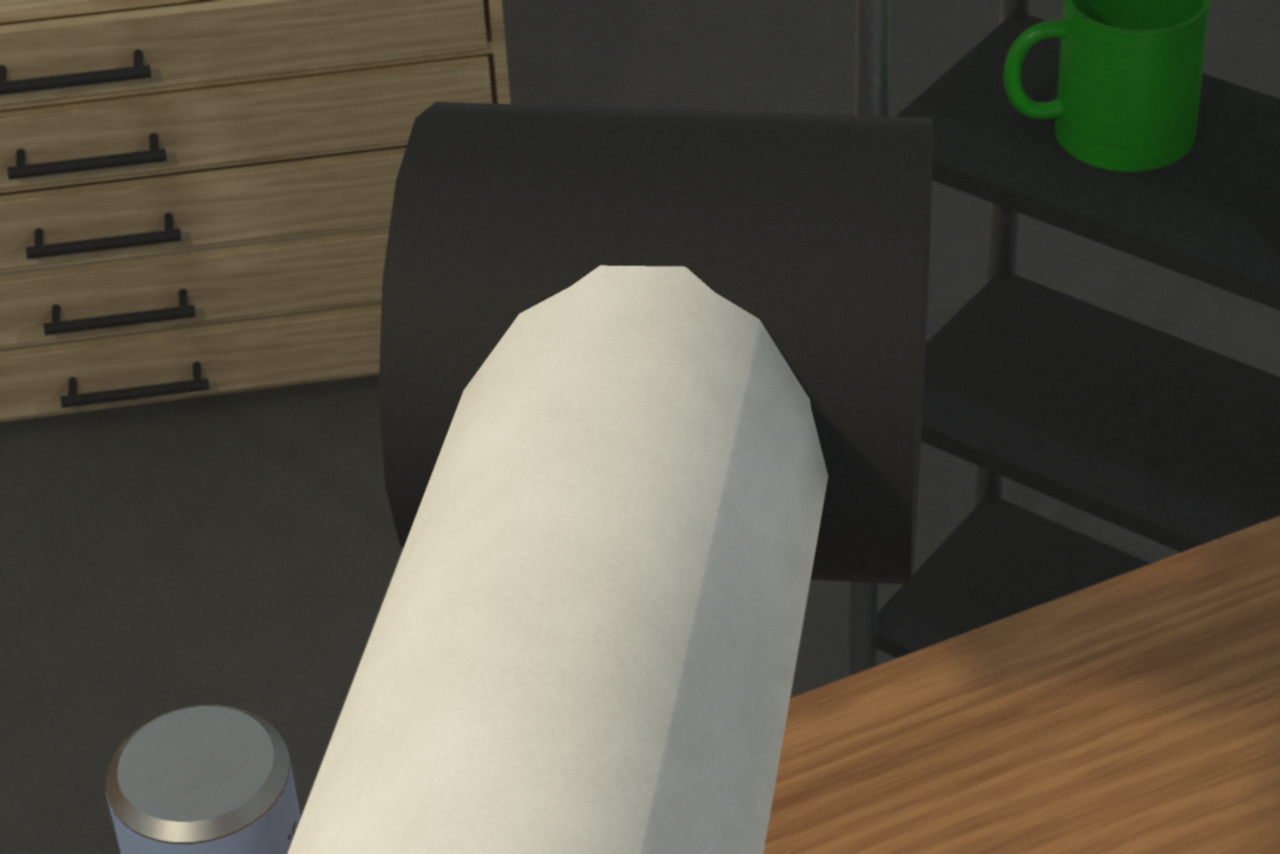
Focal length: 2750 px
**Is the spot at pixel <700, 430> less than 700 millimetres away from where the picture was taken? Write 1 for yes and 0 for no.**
1

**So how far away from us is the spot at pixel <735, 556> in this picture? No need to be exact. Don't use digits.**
Four hundred twenty-nine millimetres.

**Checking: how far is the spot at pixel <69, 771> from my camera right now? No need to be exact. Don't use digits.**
Two thousand two hundred twenty-four millimetres.

